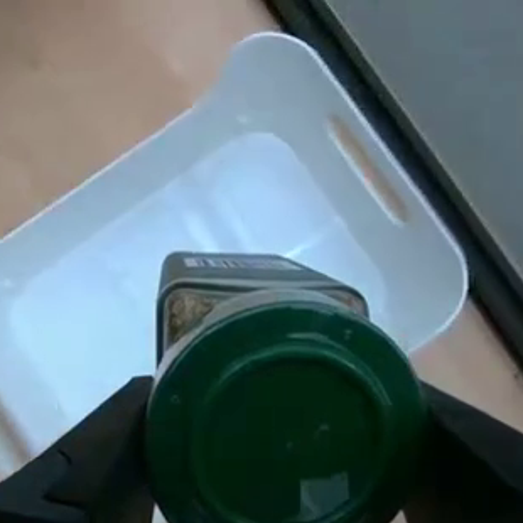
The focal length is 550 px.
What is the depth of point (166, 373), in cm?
8.1
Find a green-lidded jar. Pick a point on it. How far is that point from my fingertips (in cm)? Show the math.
Where the fingertips would meet: at (277, 398), depth ≈ 10.9 cm
Green-lidded jar: at (289, 415), depth ≈ 8.1 cm
Forward = object depth - fingertip depth = 8.1 - 10.9 = -2.8 cm
Right of the fingertips ≈ -0.1 cm
Down from the fingertips ≈ -0.2 cm
Distance = sqrt(forward^2 + right^2 + down^2) = sqrt((-2.8)^2 + (-0.1)^2 + (-0.2)^2) = 2.8 cm
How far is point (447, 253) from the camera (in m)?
0.209
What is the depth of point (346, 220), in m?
0.282
